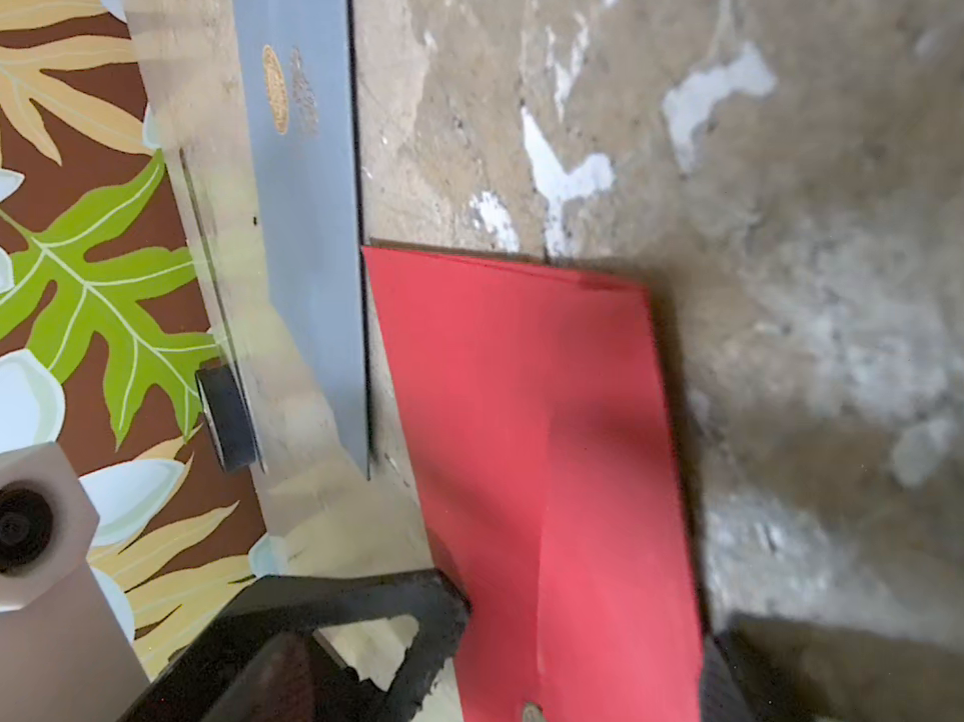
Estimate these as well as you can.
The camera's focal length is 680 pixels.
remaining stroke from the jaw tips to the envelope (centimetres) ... 3.8
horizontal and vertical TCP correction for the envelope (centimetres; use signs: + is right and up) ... [0.3, 2.5]
